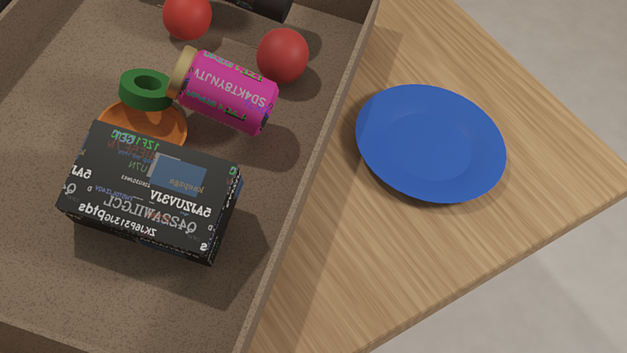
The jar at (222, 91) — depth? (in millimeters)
798 mm

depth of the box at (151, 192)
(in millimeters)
720 mm

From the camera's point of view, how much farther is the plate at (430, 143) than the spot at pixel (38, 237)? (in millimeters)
155 mm

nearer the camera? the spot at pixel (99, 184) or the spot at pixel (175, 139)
The spot at pixel (99, 184)

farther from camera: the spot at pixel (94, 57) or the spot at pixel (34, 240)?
The spot at pixel (94, 57)

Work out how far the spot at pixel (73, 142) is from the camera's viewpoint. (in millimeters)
836 mm

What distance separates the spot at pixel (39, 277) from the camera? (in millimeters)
730 mm

